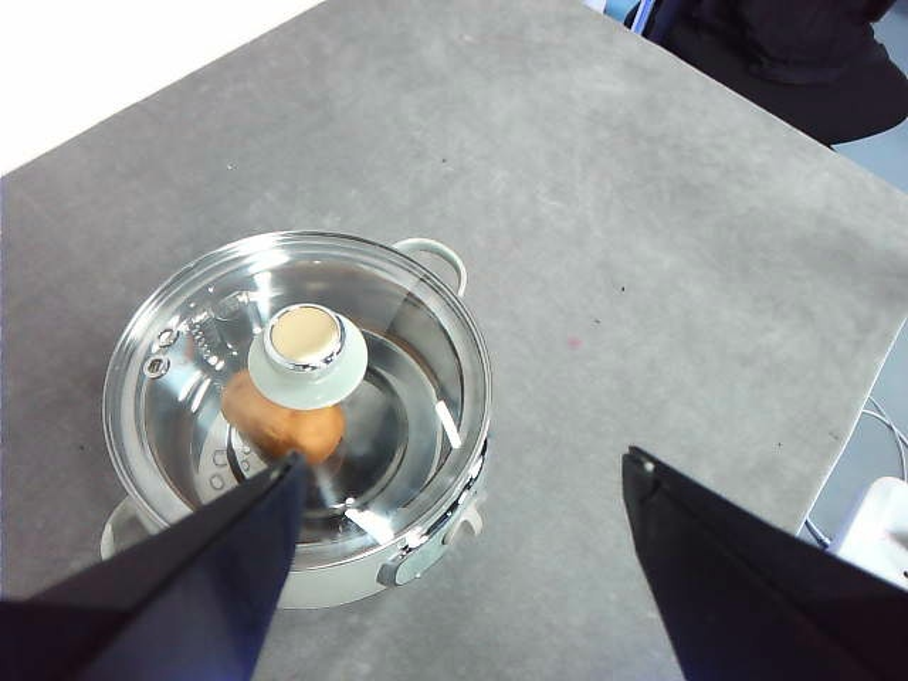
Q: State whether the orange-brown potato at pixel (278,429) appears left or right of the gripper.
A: left
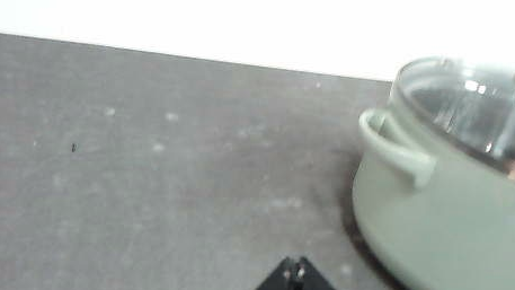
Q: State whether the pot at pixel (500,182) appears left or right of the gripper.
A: right
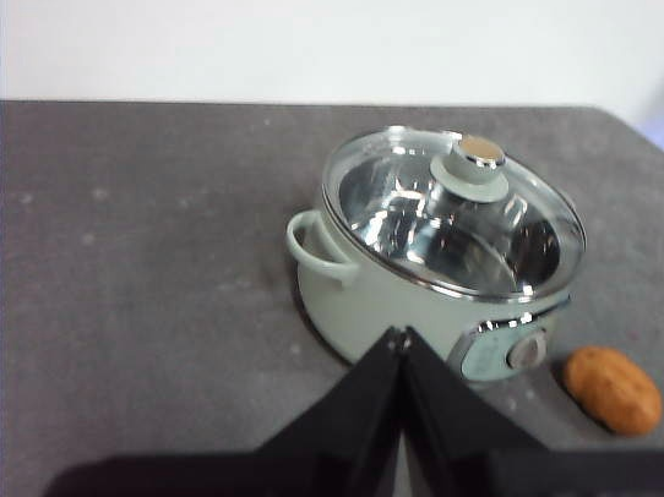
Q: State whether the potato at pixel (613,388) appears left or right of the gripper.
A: right
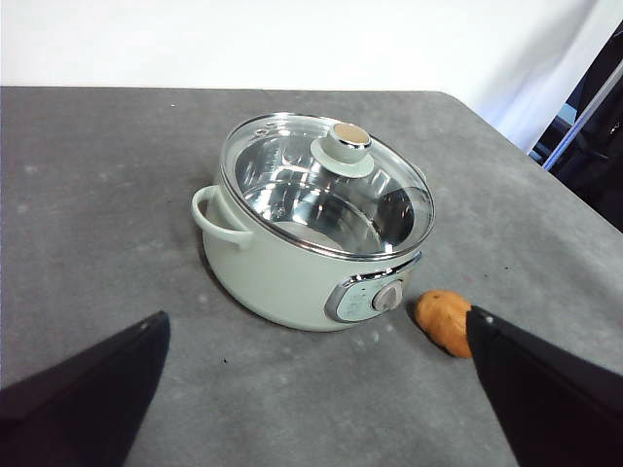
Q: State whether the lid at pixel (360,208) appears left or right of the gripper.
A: right
